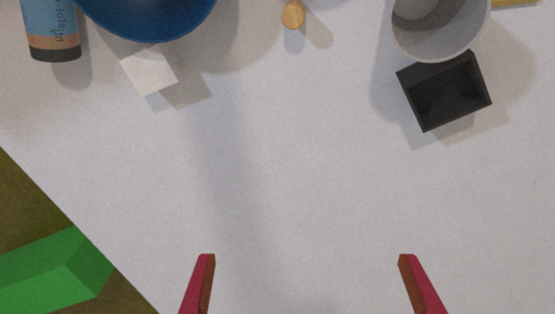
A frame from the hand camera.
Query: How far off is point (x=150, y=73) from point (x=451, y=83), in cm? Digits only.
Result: 34.6
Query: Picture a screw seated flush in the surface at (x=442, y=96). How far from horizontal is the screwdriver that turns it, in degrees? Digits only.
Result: 90
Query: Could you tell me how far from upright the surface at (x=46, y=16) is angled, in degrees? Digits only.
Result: 63
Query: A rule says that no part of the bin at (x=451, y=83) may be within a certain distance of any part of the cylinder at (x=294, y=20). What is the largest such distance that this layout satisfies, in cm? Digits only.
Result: 12.4
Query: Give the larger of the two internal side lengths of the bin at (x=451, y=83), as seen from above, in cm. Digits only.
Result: 6.8
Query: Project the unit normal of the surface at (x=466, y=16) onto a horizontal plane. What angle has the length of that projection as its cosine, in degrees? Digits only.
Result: 7
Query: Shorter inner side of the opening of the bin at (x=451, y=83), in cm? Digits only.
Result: 5.5
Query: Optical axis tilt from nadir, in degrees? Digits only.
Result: 32
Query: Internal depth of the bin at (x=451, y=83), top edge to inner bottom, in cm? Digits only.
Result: 4.3
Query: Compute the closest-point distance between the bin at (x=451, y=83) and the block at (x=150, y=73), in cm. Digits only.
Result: 24.9
